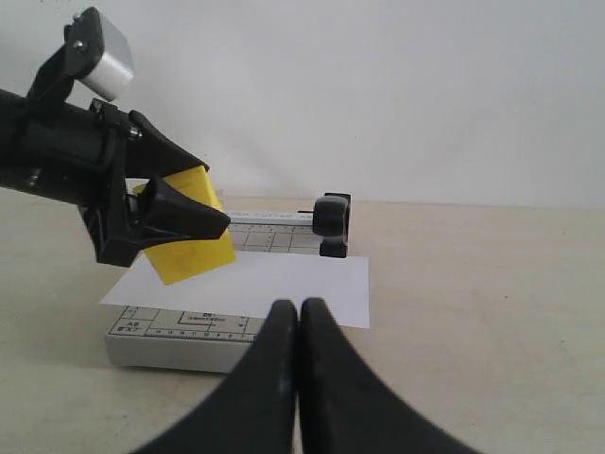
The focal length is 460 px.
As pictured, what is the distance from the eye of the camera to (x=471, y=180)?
0.66 m

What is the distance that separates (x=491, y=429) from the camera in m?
0.34

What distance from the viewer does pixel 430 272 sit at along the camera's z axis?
1.730ft

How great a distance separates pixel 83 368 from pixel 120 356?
40 millimetres

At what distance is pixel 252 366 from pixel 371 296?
419 millimetres

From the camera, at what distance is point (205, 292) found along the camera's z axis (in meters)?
0.44

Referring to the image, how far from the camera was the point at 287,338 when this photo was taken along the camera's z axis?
0.311 ft

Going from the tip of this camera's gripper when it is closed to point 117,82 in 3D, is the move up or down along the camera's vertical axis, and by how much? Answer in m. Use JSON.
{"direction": "up", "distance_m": 0.100}

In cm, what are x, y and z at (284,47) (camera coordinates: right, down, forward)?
(-2.2, -20.7, 60.8)

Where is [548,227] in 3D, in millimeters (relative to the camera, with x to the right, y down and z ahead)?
(325, 27, 616)

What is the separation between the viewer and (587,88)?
585 millimetres

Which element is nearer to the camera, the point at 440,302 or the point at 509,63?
the point at 440,302

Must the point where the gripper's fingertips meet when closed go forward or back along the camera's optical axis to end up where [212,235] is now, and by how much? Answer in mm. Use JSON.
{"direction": "forward", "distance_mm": 214}

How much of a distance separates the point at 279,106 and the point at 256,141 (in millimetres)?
63

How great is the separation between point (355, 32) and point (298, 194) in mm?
243

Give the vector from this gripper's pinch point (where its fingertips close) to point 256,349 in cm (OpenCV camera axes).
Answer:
(-0.8, -0.4, -3.0)

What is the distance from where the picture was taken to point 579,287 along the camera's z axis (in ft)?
1.64

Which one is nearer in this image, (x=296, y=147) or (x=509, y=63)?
(x=509, y=63)

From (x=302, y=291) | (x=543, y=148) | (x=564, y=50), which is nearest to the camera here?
(x=302, y=291)

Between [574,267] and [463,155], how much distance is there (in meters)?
0.20

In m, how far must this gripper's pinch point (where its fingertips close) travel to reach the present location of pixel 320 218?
0.14

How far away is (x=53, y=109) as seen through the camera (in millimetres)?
268

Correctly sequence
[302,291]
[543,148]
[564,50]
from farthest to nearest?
[543,148]
[564,50]
[302,291]

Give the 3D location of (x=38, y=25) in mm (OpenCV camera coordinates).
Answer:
(-356, -246, 637)

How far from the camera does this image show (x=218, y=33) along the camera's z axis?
0.61 m

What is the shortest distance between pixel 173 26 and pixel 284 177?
25.2 cm
